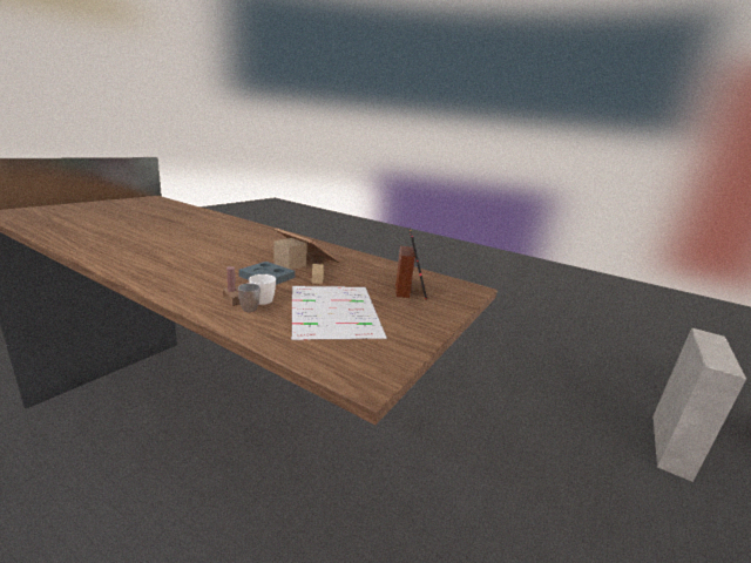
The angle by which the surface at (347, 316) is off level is 0 degrees.
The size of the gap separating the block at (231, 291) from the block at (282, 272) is 8.7 cm.
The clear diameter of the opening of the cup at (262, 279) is 6.1 cm.
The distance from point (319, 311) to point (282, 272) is 23.1 cm.
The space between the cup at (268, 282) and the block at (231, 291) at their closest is 1.1 cm.
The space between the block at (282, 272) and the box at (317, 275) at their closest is 5.0 cm.
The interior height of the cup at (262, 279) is 5.6 cm.
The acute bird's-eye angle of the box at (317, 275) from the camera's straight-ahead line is 9 degrees.
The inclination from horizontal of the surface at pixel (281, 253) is 90 degrees.
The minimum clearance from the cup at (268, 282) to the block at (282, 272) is 5.5 cm.
